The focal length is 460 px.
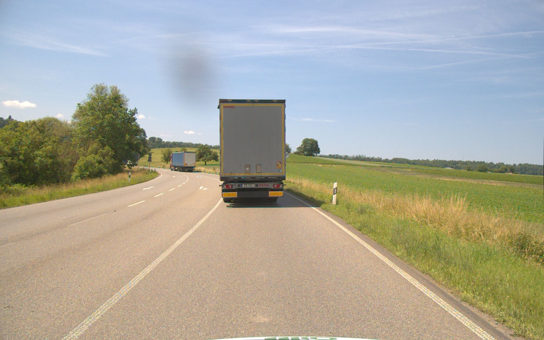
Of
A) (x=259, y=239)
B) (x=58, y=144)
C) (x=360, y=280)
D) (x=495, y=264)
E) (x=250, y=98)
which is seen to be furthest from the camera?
(x=58, y=144)

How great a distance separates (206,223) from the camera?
497 inches

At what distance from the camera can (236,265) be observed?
23.8ft

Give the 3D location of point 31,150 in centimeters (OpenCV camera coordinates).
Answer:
(-2013, -131, 3750)

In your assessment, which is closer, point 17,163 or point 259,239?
point 259,239

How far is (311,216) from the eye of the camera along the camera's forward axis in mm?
14626

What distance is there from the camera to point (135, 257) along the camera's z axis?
25.6 feet

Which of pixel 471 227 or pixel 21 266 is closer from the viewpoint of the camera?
pixel 21 266

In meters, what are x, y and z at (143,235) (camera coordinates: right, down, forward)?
(-3.03, 1.48, 10.41)

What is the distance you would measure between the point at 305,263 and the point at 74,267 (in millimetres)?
3597

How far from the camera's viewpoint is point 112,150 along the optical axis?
7003 centimetres

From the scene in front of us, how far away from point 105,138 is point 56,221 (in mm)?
64120

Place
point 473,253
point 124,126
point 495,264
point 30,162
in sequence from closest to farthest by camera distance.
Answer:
point 495,264 < point 473,253 < point 30,162 < point 124,126

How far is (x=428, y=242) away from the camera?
8.05m

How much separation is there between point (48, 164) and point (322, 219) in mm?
30826

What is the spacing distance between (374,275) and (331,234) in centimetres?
411

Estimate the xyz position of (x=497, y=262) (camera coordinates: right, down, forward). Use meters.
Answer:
(3.63, 1.49, 7.50)

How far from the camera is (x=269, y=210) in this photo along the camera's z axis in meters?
16.7

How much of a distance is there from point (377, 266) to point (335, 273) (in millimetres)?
881

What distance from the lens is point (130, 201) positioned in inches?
820

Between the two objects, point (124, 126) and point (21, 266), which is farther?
point (124, 126)

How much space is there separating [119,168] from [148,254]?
72.1m

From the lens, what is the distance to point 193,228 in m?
11.6
